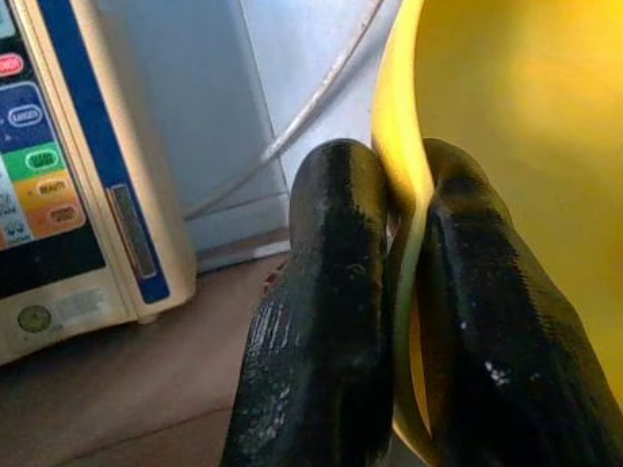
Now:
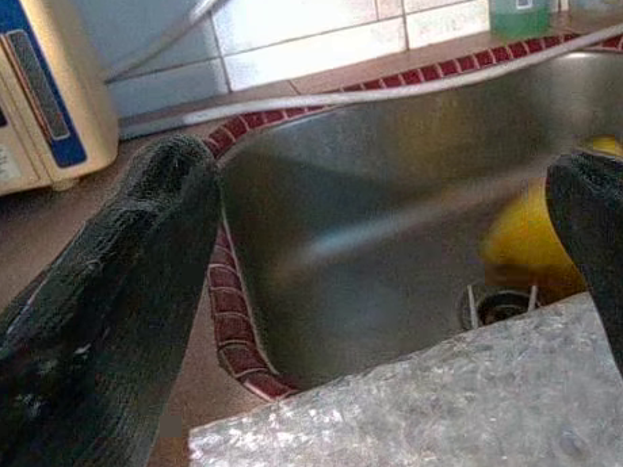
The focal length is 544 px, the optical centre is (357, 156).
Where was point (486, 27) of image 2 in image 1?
hidden
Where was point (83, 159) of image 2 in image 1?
[166, 294]
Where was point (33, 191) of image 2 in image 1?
[121, 326]
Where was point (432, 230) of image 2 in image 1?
hidden
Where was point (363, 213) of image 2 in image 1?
hidden
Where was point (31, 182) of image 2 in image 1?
[121, 317]
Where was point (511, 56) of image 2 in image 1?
hidden
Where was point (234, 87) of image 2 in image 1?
hidden
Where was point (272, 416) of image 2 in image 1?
out of view
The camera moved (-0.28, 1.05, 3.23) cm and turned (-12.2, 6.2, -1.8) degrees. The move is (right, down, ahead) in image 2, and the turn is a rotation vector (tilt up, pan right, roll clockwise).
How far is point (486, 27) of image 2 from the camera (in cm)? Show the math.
Match in image 1: hidden, so can't triangulate
Depth by eye ~ 59.3 cm
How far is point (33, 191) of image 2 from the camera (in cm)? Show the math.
Match in image 1: (121, 326)
Lens distortion: small
Without the rotation = (121, 326) rotated by (12.2, -6.2, 1.8) degrees = (55, 202)
Parallax in x = 55 - 33 = 22 px
Pixels from centre = 55 - 357 = -302 px
Depth = (focal length * move right - pixels from centre * move ahead) / parallax = (544 * (-0.28) - (-302) * 3.23) / 22 = (-152.32 - (-975.46)) / 22 = 823.14 / 22 = 37.4 cm
